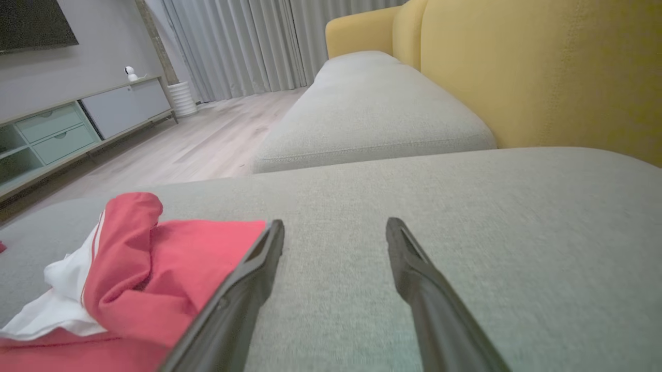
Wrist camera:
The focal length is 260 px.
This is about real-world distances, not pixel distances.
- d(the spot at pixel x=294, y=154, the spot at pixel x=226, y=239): 0.377 meters
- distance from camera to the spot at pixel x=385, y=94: 0.748 meters
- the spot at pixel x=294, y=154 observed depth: 0.566 meters
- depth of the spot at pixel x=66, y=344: 0.174 meters
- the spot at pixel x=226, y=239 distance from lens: 0.218 meters
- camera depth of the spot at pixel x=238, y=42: 3.213 meters
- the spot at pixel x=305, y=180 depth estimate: 0.354 meters
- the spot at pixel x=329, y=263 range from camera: 0.209 meters
